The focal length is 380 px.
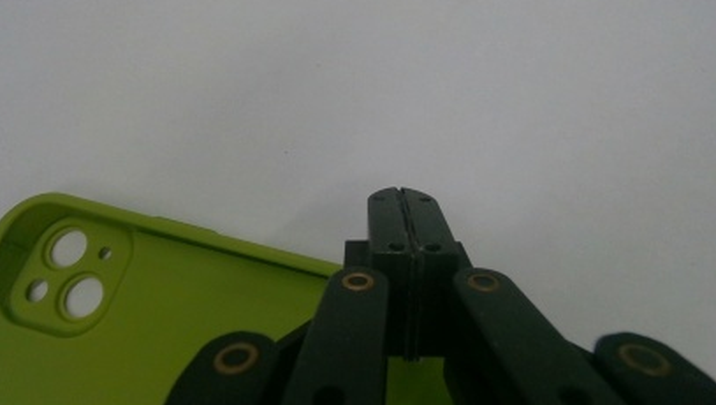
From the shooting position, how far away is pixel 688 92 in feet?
0.44

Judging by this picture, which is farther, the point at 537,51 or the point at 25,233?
the point at 537,51

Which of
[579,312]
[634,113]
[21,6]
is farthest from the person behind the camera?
[21,6]

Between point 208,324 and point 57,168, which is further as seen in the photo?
point 57,168

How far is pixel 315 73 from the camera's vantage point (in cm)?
14.6

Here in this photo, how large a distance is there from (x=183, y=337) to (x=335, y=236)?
0.176 ft

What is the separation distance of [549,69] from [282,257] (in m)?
0.12

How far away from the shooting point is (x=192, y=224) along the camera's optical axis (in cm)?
12.5

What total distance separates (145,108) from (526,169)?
140mm

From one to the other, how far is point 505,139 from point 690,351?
0.262ft

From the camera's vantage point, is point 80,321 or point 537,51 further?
point 537,51

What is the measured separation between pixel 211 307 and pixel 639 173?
0.14 metres

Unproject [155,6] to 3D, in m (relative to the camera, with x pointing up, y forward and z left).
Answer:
(0.084, 0.162, 0.087)

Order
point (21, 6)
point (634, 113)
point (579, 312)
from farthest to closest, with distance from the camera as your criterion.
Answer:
point (21, 6)
point (634, 113)
point (579, 312)

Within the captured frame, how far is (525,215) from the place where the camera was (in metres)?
0.12

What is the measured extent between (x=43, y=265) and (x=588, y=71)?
200 mm

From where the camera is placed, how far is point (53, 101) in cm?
14.7

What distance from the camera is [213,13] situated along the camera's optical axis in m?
0.16

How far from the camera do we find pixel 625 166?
0.13m

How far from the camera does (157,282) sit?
11.9 centimetres

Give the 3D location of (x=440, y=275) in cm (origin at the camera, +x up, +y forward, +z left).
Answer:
(-1.2, 6.5, -1.4)

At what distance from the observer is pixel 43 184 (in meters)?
0.13

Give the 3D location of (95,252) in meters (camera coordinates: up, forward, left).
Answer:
(-0.016, 0.123, 0.085)
